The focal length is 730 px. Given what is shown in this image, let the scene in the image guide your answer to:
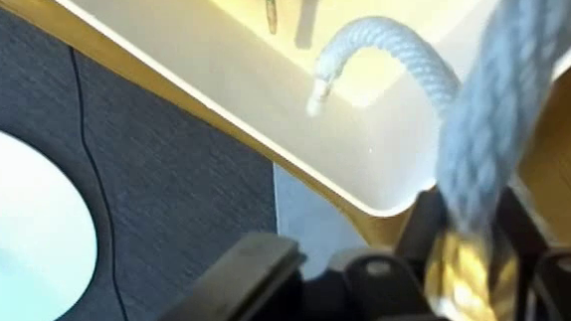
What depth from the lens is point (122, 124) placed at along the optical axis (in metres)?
1.488

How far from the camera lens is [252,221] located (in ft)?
5.266

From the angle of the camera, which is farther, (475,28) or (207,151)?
(207,151)

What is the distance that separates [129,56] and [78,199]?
3.286 feet

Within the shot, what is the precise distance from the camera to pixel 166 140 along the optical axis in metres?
1.505

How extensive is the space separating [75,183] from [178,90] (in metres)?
0.987

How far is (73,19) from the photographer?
0.610 metres

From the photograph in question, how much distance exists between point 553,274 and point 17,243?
1.637m

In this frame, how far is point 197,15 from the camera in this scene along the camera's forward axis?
610 millimetres

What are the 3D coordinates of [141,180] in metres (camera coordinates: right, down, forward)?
(-0.298, 0.042, 1.550)

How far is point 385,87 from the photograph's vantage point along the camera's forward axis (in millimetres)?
682

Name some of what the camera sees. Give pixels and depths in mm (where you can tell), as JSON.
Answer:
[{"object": "cord", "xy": [531, 36]}, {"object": "container", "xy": [118, 36], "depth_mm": 503}]

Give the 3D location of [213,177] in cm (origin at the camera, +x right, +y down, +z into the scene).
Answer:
(-15.0, 3.6, 154.9)

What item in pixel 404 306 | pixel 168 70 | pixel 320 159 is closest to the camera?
pixel 404 306

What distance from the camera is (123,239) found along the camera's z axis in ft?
5.327

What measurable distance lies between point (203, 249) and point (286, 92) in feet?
3.494

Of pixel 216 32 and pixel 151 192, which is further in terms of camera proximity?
pixel 151 192

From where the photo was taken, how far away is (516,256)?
139 millimetres
